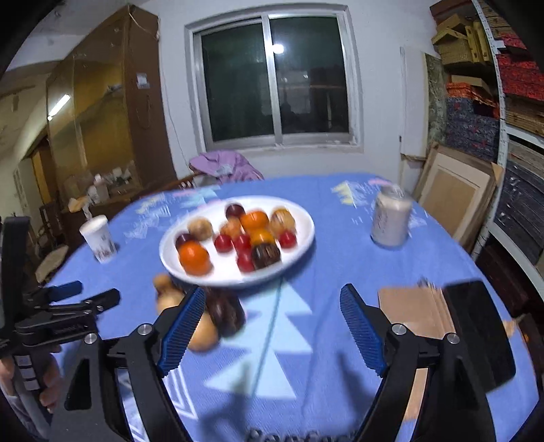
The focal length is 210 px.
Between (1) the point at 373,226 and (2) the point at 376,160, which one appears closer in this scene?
(1) the point at 373,226

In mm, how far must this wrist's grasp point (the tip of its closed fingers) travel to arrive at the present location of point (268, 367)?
103

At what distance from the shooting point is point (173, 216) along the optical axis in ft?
1.658

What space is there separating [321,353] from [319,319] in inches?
1.78

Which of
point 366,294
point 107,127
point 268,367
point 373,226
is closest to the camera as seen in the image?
point 268,367

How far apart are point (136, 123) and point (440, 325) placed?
149.0 centimetres

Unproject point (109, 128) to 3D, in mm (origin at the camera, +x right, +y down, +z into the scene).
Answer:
(-1177, -747, 1015)

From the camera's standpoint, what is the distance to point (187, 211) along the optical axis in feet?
1.693

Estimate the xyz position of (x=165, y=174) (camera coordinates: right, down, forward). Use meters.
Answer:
(-0.775, -0.416, 1.324)

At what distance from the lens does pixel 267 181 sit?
0.617 meters

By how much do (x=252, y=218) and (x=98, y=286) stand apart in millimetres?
325

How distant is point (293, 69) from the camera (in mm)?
1126

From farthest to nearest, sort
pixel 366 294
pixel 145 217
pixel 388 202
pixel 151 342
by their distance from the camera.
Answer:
pixel 145 217 → pixel 388 202 → pixel 366 294 → pixel 151 342

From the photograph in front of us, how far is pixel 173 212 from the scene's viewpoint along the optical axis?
1.715 ft

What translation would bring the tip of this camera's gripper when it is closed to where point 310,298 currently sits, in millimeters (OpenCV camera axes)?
(44, 45, 115)

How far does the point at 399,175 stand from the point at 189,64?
1.739 metres

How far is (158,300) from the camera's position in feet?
0.705

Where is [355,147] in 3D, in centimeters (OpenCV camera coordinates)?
(56.7, -58.5, 128.1)

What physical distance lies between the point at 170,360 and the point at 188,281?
0.610 ft

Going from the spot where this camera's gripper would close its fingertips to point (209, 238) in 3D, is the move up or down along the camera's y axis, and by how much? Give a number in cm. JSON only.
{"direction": "up", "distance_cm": 2.5}

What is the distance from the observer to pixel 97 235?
0.316 meters

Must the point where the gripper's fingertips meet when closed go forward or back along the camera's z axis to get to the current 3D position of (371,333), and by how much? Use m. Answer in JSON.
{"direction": "back", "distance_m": 0.057}

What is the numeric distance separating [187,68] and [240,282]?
157.4 centimetres

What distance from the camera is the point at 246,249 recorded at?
1.021ft

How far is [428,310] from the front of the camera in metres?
0.185

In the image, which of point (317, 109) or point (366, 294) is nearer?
point (366, 294)

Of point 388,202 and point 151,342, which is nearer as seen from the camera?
point 151,342
